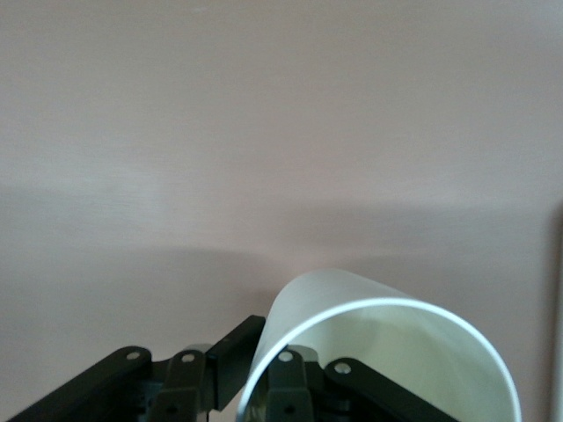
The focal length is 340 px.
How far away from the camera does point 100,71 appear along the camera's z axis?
0.24 metres

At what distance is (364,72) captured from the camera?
0.25m

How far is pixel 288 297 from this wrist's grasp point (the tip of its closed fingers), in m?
0.03

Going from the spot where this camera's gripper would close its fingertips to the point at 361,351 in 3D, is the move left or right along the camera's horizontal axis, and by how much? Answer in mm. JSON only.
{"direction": "right", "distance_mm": 54}

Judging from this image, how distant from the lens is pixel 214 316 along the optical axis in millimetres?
243

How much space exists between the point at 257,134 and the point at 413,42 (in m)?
0.13

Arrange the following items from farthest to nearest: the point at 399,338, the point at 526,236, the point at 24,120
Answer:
the point at 526,236 > the point at 24,120 > the point at 399,338

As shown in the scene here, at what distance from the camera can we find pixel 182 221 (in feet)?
0.79

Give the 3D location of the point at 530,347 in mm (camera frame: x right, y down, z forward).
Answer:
(187, 101, 257)

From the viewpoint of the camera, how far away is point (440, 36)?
24.9 cm

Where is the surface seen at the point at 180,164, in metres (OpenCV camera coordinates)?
(-0.073, -0.035, 0.240)

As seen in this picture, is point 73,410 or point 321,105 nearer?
point 73,410

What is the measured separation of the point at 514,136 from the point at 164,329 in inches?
11.57

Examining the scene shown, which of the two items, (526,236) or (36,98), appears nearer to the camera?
(36,98)

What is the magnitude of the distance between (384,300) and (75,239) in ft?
0.69

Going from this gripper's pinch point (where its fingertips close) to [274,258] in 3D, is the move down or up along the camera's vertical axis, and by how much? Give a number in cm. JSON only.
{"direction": "up", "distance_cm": 3.1}

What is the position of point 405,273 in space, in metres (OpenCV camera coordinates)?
(0.090, 0.044, 0.251)

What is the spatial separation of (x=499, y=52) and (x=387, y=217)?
15.0 centimetres

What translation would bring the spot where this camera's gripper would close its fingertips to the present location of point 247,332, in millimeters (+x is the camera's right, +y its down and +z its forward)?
(-5, -14, -24)

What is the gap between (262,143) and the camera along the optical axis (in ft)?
0.80

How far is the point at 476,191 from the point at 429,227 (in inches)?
1.77

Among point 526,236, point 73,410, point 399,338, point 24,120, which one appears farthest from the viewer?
point 526,236

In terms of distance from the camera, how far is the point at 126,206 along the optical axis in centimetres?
23.8

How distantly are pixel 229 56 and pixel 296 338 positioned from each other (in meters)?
0.20

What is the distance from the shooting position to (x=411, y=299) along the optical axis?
0.513ft

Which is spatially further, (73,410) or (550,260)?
(550,260)

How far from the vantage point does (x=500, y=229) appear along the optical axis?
0.25 meters
